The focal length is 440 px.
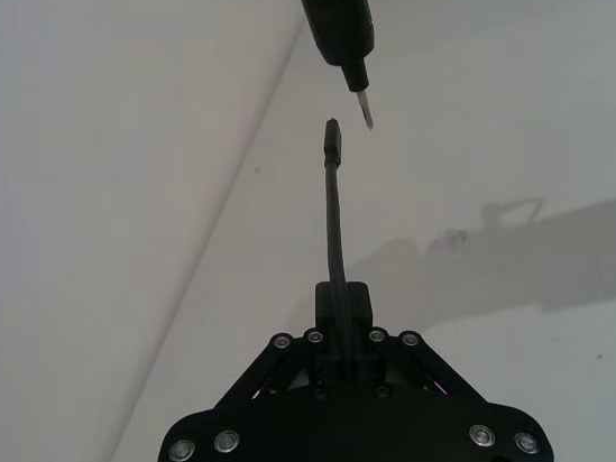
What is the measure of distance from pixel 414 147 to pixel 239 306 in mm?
219

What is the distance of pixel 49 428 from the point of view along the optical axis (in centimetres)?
38.4

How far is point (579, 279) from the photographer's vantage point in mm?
262

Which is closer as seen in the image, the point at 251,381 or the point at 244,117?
the point at 251,381

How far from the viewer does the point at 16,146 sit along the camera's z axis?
0.394 metres

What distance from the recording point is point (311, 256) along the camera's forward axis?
39.7 cm

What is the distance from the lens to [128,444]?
40.3 cm

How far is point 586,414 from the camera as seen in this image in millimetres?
220

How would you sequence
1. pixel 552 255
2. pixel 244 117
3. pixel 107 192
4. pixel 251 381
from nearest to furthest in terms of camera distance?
1. pixel 251 381
2. pixel 552 255
3. pixel 107 192
4. pixel 244 117

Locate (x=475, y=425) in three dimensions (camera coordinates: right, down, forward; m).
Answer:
(0.042, 0.049, 0.108)

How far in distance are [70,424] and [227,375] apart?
0.497ft

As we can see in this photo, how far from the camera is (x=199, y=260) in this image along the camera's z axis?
0.527 m

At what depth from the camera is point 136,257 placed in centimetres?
47.7

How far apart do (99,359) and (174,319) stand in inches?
3.06

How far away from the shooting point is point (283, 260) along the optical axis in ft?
1.364

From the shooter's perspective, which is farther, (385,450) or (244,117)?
(244,117)

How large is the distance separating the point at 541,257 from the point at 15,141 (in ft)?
1.421

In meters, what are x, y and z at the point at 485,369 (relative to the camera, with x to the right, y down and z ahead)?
(0.106, 0.083, 0.260)

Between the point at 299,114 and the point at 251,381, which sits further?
the point at 299,114

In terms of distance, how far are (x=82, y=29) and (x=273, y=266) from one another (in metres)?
0.294

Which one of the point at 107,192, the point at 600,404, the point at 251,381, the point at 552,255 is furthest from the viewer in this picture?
the point at 107,192

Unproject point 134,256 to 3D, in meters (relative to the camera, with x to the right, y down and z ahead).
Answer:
(-0.184, 0.027, 0.476)

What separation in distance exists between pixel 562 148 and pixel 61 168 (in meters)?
0.437
